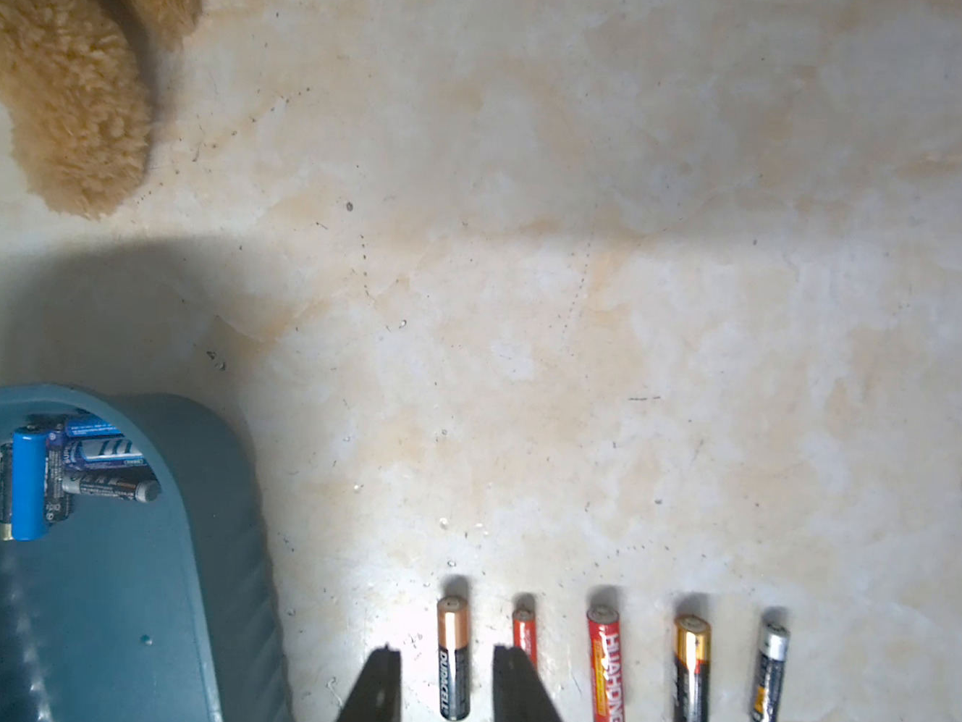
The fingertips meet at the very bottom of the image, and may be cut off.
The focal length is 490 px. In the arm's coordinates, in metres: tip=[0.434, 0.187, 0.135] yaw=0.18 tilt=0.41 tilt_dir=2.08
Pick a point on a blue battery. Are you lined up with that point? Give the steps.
Blue battery: pixel (31, 439)
Spot straight below the gripper: (472, 503)
Error right in the image ≈ -0.199 m
Error up in the image ≈ 0.023 m
Image right, in the arm's axes = (cos(yaw), sin(yaw)) = (cos(0.18), sin(0.18)) = (0.984, 0.179)
Image up, in the arm's axes = (-sin(yaw), cos(yaw)) = (-0.179, 0.984)
Move = error right × image right + error up × image up = -0.199 × (0.984, 0.179) + 0.023 × (-0.179, 0.984) = (-0.200, -0.013) m
Target = tip + move = (0.434, 0.187) + (-0.200, -0.013) = (0.234, 0.174) m
Length of the move = √((-0.200)² + (-0.013)²) = 0.200 m
Lined up (within 0.02 m)? 0.200 ≥ 0.02, so no
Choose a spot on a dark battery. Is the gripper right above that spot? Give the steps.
Dark battery: pixel (693, 630)
Spot straight below the gripper: (472, 503)
Error right in the image ≈ 0.090 m
Error up in the image ≈ -0.044 m
Image right, in the arm's axes = (cos(yaw), sin(yaw)) = (cos(0.18), sin(0.18)) = (0.984, 0.179)
Image up, in the arm's axes = (-sin(yaw), cos(yaw)) = (-0.179, 0.984)
Move = error right × image right + error up × image up = 0.090 × (0.984, 0.179) + (-0.044) × (-0.179, 0.984) = (0.096, -0.027) m
Target = tip + move = (0.434, 0.187) + (0.096, -0.027) = (0.530, 0.160) m
Length of the move = √(0.096² + (-0.027)²) = 0.100 m
Lined up (within 0.02 m)? 0.100 ≥ 0.02, so no
